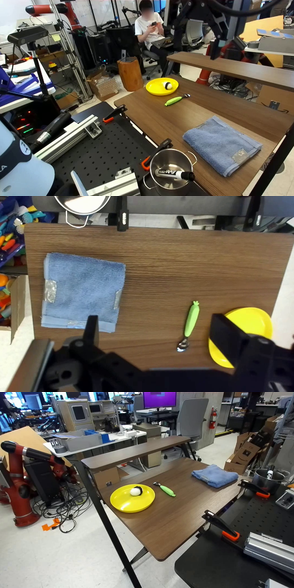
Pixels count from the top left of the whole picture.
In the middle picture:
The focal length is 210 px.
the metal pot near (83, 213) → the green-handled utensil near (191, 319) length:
33.6 centimeters.
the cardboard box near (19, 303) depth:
97.2 centimeters.
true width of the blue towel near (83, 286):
15.9 centimeters.
